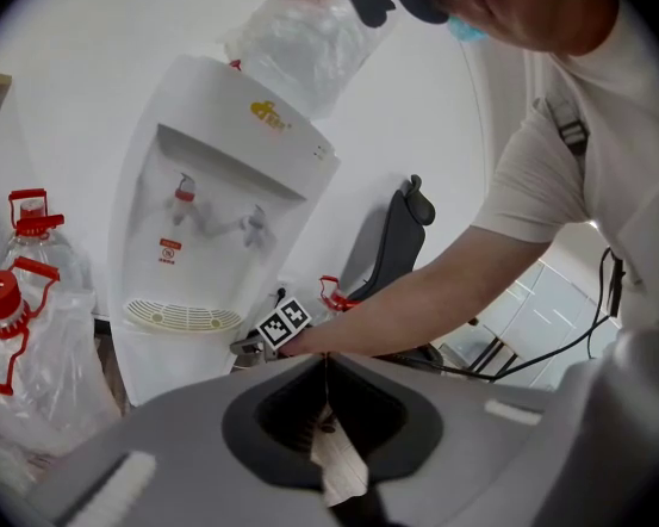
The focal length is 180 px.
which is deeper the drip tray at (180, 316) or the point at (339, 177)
The point at (339, 177)
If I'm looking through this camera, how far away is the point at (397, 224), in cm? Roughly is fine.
80 cm
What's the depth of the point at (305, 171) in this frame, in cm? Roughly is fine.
27 cm
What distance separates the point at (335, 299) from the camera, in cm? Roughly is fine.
66 cm
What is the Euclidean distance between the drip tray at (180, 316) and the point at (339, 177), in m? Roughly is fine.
0.66 m
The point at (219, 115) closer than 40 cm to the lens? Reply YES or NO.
YES
